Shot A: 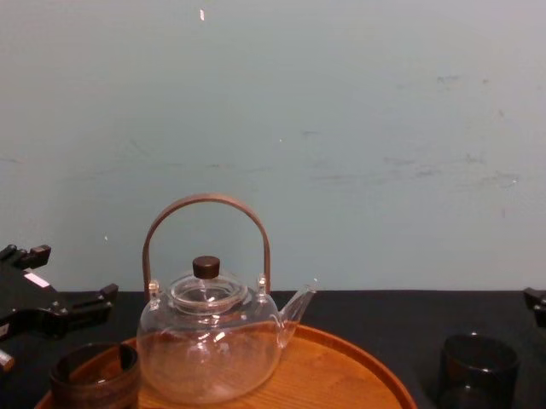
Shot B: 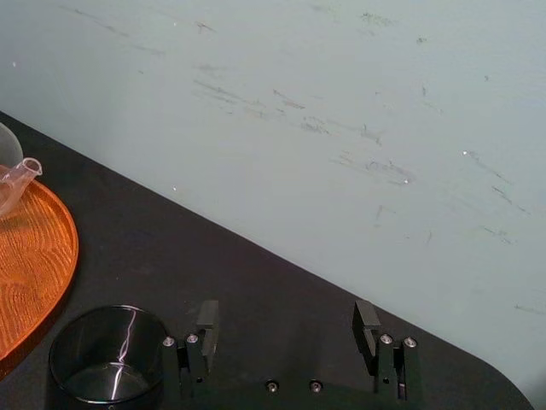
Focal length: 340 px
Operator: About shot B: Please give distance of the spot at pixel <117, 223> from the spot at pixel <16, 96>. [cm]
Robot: roughly 29.5 cm
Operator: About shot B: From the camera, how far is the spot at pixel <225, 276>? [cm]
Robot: roughly 37.0 cm
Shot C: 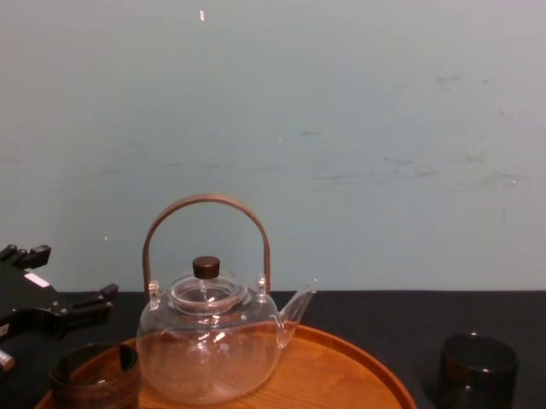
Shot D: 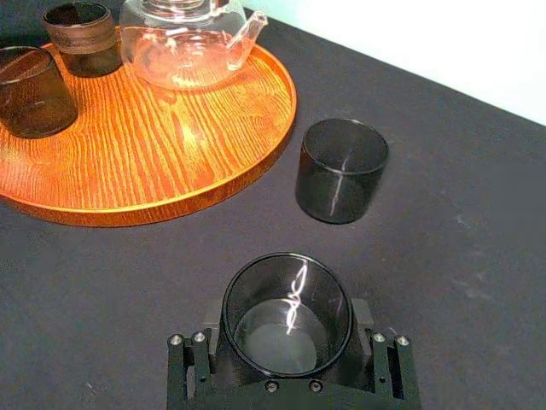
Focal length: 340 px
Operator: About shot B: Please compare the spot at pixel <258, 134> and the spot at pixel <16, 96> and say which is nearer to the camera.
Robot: the spot at pixel <258, 134>
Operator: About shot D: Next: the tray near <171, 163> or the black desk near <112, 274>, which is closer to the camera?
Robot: the black desk
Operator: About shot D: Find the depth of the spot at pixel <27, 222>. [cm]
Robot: roughly 26.3 cm
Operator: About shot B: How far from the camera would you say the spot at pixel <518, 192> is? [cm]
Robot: roughly 33.6 cm
